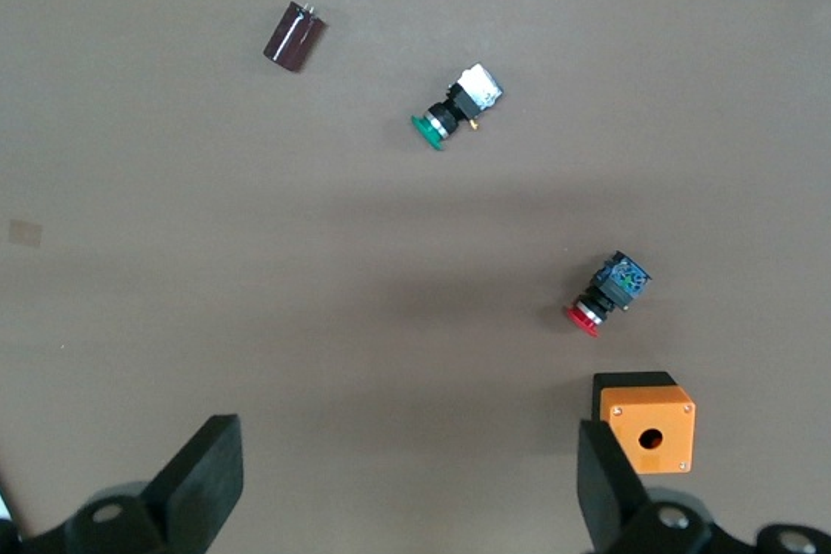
Give the true size of the dark cylinder along its longest axis. Give it in centimeters. Format: JSON
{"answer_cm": 5.3}
What distance is the dark cylinder from the camera at in centimeters? Format: JSON
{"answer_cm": 47.6}
Camera-to-green-capped button at (458, 108) range in centimeters? Format: JSON
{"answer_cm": 49.0}
distance camera the red-capped button at (608, 292)
Give it in centimeters. Format: JSON
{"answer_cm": 52.3}
